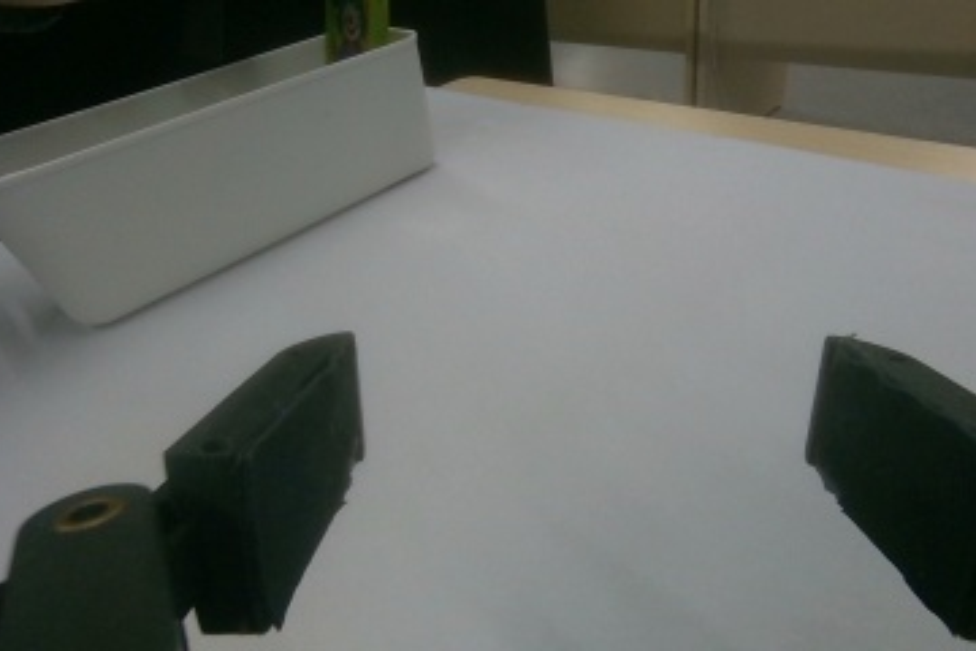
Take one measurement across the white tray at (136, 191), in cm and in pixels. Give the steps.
True size ≈ 25.6 cm
Opposite edges: (7, 243), (426, 112)
Size in pixels = √((426 − 7)² + (243 − 112)²) = 439 px
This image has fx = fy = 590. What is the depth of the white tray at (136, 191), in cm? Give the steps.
Distance from the camera = focal length × true size / size in pixels = 590 × 25.6 / 439 = 34.4 cm
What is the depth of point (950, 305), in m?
0.26
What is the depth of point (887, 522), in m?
0.08
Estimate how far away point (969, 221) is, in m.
0.31
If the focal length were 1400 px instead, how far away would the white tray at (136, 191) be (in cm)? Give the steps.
Distance from the camera = focal length × true size / size in pixels = 1400 × 25.6 / 439 = 81.6 cm
